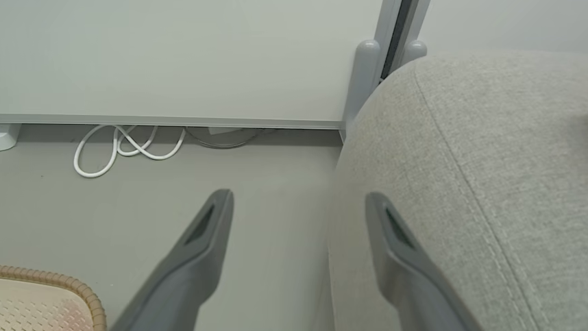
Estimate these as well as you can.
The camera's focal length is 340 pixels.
Operator: depth from camera for point x=189, y=105
(Unit: m) Roughly is fine.
Robot: 0.61 m
Operator: Compute the depth of point x=100, y=202 in camera coordinates. (Unit: m) Roughly is fine.
Robot: 0.57 m
Operator: When you look at this picture and think about how far things are from the camera, which would you say is nearer, point x=458, y=45 or point x=534, y=86?
Robot: point x=534, y=86
Operator: What's the camera's distance to point x=167, y=22 in m? Roughly is fine.
Robot: 0.51 m
Operator: What's the 3D distance point x=123, y=95 to point x=167, y=22 in m? Roughly is fine.
Robot: 0.16 m
Operator: Which of point x=121, y=262 and point x=123, y=95 is at the front, depth-wise?
Robot: point x=121, y=262
